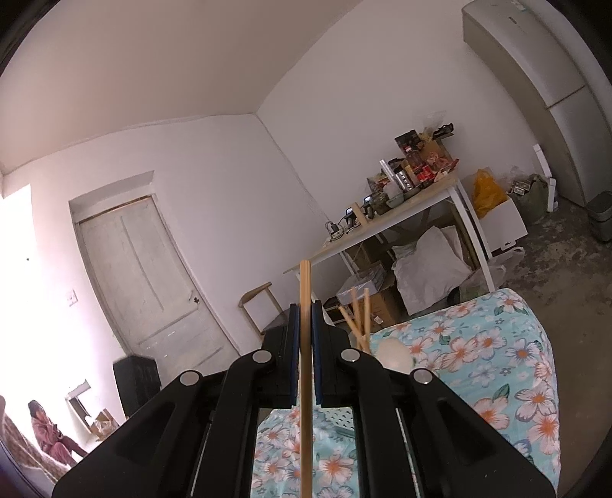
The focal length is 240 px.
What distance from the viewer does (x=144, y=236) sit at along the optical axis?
171.6 cm

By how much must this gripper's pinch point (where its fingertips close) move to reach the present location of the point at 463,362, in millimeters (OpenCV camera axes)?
(259, 140, 158)

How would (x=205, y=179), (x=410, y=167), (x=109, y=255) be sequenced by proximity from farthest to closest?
(x=205, y=179)
(x=109, y=255)
(x=410, y=167)

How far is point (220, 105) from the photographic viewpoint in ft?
7.599

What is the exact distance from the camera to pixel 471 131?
1.444 m

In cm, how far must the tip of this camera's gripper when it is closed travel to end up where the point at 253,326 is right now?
169.4

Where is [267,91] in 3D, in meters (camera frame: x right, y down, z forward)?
(-0.468, -2.105, 2.520)

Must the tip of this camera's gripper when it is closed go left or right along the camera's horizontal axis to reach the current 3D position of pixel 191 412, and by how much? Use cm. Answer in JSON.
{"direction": "left", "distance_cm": 3.3}

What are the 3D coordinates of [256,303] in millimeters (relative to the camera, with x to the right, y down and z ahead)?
(-389, 422, 1926)

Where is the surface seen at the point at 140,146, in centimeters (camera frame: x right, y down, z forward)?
(-161.3, -105.2, 174.4)

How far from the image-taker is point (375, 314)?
1.484 metres

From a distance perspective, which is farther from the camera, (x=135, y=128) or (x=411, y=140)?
(x=135, y=128)

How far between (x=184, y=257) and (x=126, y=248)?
0.547 metres

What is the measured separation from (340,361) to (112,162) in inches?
97.00

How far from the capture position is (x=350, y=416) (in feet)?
0.901

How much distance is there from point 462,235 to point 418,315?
63.3 cm

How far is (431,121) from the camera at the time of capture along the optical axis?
1.546 m

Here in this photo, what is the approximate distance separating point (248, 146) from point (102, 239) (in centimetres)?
193.1

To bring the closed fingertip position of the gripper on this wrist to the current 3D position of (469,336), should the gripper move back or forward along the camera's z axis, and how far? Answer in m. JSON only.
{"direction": "forward", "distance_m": 0.194}

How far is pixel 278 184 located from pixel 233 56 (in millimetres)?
1588

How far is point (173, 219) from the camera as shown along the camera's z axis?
182.2cm

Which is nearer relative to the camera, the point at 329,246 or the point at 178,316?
the point at 329,246

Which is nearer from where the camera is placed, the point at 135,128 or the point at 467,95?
the point at 467,95

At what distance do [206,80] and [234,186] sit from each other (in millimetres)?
1236

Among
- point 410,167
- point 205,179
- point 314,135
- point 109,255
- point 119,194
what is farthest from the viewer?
point 314,135

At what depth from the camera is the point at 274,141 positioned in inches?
113.55

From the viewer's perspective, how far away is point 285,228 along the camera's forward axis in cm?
247.3
